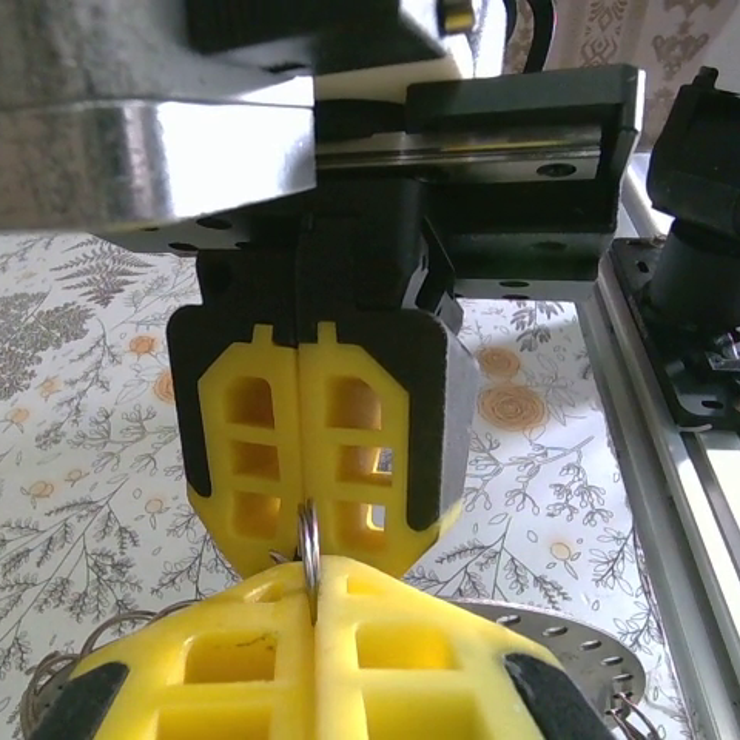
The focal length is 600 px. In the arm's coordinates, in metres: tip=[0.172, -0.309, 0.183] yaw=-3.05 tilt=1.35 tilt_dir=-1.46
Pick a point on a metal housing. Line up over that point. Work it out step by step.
Metal housing: at (114, 154)
Going straight down, the gripper lands at: (315, 590)
Gap right in the picture ≈ -0.008 m
Gap up in the picture ≈ -0.007 m (measured parallel to the ground, though from here the point appears above the landing spot)
Picture right, in the arm's axes = (cos(yaw), sin(yaw)) = (cos(-3.05), sin(-3.05)) = (-0.996, -0.091)
Picture up, in the arm's axes = (-sin(yaw), cos(yaw)) = (0.091, -0.996)
Move = gap right * picture right + gap up * picture up = -0.008 * (-0.996, -0.091) + (-0.007) * (0.091, -0.996) = (0.007, 0.008) m
Target = tip + move = (0.172, -0.309) + (0.007, 0.008) = (0.179, -0.301) m
Distance to move = sqrt(0.007^2 + 0.008^2) = 0.011 m
Lined up to begin with (within 0.02 m)? 0.011 < 0.02, so yes
